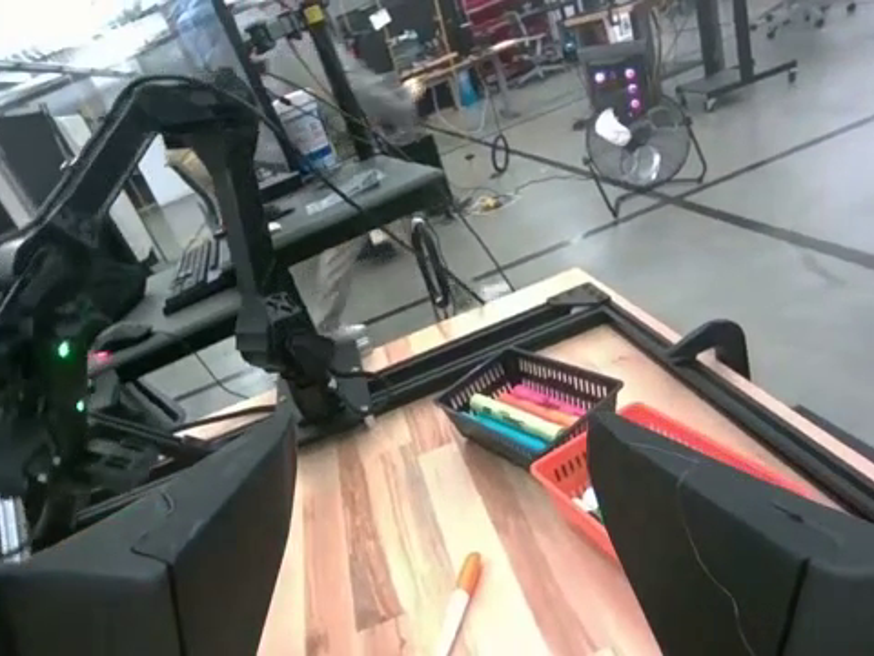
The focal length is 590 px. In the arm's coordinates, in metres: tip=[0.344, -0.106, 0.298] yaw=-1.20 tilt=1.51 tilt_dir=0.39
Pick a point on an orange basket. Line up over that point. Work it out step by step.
Orange basket: at (561, 467)
Where the gripper would land: below the picture
Error right in the picture ≈ 0.059 m
Error up in the picture ≈ 0.295 m
Picture right, in the arm's axes = (cos(yaw), sin(yaw)) = (cos(-1.20), sin(-1.20)) = (0.362, -0.932)
Picture up, in the arm's axes = (-sin(yaw), cos(yaw)) = (0.932, 0.362)
Move = error right * picture right + error up * picture up = 0.059 * (0.362, -0.932) + 0.295 * (0.932, 0.362) = (0.296, 0.052) m
Target = tip + move = (0.344, -0.106) + (0.296, 0.052) = (0.640, -0.054) m
Distance to move = sqrt(0.296^2 + 0.052^2) = 0.301 m
Lined up already (within 0.02 m)? 0.301 >= 0.02, so no
